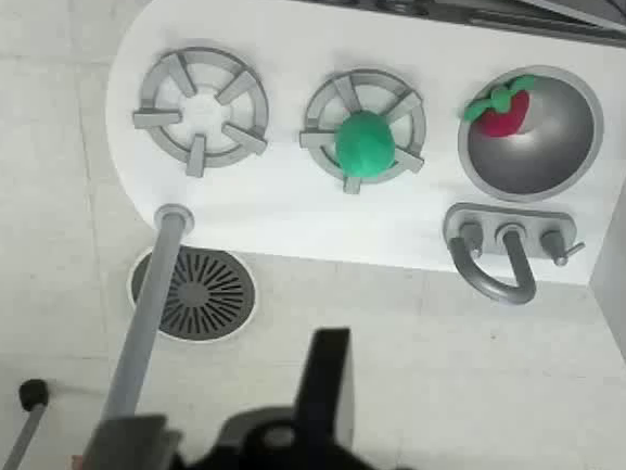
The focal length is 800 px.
Question: Give the 3D distance separating the point at [79, 52] and the red-and-green toy located at [505, 112].
Answer: 77.7cm

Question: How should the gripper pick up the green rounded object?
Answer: It should close gently around the sides of the object and lift it straight up to avoid catching on the burner.

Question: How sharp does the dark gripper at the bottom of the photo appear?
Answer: Blurred and out of focus.

Question: From where the camera is, is the point at [573, 5] the more distant one compared to the point at [102, 334]? Yes or no?
Answer: no

Question: When you look at this photo, can you tell me which of the two, the point at [467, 16] or the point at [61, 346], is positioned farther away from the camera that took it?
Answer: the point at [61, 346]

Question: What's the front-to-back distance from the red-and-green toy located at [505, 112] to the point at [8, 103], relative to the camera?
Answer: 55.7cm

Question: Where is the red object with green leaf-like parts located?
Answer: It is inside the round grey basin, near its rim.

